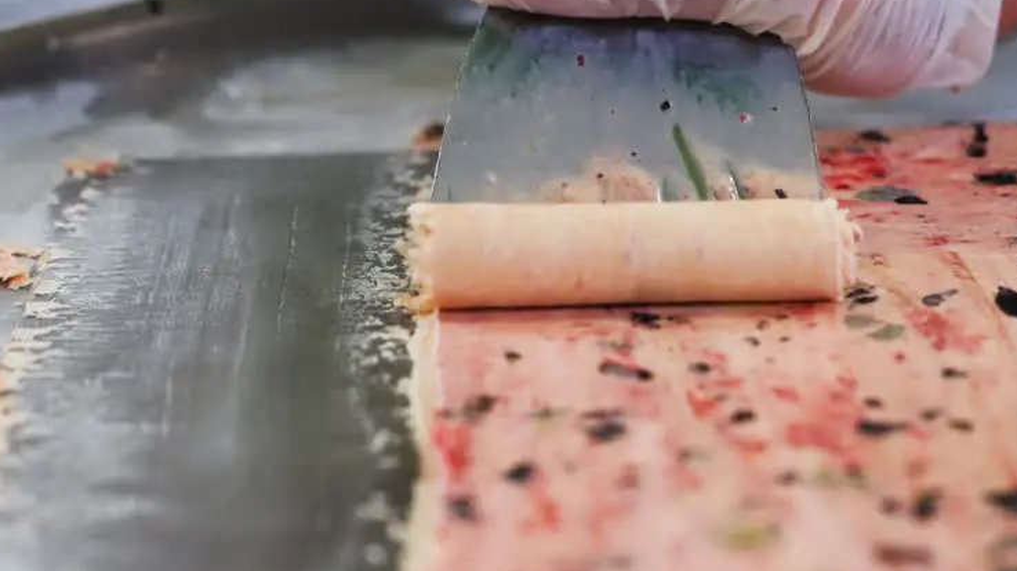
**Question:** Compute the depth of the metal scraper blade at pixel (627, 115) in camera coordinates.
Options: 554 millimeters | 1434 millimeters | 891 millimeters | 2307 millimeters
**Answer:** 554 millimeters

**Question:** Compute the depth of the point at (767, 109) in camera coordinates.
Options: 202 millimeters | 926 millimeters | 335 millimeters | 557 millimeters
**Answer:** 557 millimeters

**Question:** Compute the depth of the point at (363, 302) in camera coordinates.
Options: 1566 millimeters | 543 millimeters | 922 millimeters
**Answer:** 543 millimeters

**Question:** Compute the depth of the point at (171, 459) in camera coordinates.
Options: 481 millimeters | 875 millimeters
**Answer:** 481 millimeters

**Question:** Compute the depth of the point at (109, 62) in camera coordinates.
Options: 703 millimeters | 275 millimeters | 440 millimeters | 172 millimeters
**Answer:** 703 millimeters

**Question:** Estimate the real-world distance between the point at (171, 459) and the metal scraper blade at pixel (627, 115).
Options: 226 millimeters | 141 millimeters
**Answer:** 141 millimeters

